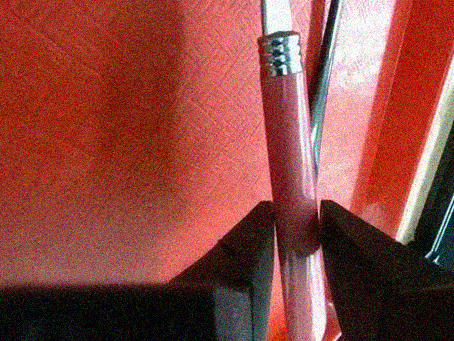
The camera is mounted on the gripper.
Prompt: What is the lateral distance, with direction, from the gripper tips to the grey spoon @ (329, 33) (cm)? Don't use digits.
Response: Right: one centimetre

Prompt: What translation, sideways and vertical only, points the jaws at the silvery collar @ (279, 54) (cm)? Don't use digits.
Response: Left: one centimetre, then up: five centimetres

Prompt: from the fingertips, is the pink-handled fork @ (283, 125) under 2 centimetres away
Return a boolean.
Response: False

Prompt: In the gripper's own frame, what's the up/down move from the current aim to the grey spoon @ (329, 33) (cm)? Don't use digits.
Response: Up: six centimetres

